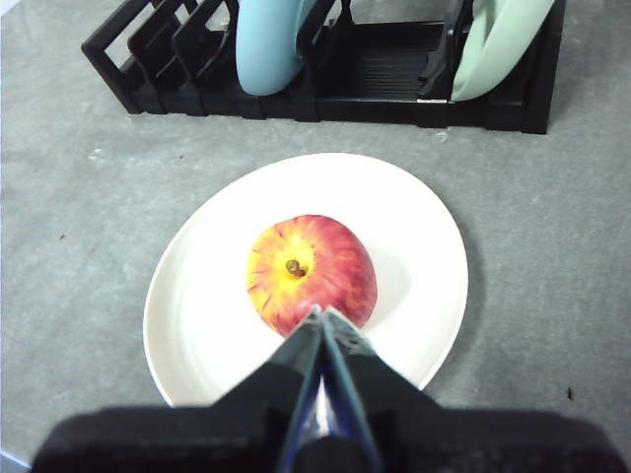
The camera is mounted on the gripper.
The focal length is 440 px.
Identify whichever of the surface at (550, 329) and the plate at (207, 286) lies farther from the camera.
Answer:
the plate at (207, 286)
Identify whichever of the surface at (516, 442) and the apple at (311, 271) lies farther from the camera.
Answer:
the apple at (311, 271)
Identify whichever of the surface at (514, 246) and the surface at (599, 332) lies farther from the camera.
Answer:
the surface at (514, 246)
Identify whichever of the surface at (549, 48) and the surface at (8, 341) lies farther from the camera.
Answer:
the surface at (8, 341)
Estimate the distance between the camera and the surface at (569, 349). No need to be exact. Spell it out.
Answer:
twenty-three centimetres
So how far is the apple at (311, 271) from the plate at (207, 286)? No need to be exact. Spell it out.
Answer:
eleven centimetres
